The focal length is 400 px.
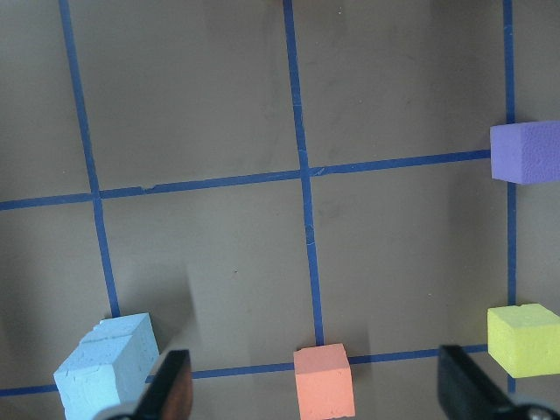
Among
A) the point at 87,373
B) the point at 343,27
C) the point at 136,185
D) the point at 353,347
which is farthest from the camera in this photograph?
the point at 353,347

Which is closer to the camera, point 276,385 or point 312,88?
point 312,88

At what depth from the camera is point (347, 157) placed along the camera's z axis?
463 millimetres

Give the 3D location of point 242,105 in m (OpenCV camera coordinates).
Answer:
(-0.048, -0.114, 0.454)

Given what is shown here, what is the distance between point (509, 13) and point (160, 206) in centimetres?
44.4

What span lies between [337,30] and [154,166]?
25.5 cm

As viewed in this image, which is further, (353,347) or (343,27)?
(353,347)

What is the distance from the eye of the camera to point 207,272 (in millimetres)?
487

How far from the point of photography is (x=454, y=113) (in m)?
0.46

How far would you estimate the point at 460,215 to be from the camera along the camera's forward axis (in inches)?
18.68

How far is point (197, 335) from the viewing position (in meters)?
0.50

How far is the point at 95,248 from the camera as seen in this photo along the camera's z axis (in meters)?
0.48

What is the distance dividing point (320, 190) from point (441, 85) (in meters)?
0.18

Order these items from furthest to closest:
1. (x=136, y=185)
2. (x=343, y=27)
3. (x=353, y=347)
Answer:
(x=353, y=347), (x=136, y=185), (x=343, y=27)

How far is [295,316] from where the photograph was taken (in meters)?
0.49

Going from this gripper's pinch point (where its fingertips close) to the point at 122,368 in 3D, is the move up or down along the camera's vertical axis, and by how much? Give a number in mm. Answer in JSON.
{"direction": "down", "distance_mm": 101}

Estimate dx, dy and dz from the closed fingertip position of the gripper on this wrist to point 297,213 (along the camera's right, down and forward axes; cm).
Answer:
(0.3, -5.2, 31.5)

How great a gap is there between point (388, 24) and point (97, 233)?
409 mm

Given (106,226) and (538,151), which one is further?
(106,226)

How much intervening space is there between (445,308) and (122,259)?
39.5 cm

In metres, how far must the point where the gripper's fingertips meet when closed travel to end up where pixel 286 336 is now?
0.35

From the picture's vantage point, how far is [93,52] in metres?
0.45

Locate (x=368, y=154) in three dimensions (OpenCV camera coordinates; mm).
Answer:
(96, -60, 463)

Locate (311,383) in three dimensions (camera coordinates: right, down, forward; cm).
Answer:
(2.9, 19.5, 44.5)

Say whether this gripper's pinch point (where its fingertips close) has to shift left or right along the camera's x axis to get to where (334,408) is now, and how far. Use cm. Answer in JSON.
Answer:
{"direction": "right", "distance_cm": 4.4}

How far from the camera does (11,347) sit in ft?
1.65

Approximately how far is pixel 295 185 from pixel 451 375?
348mm
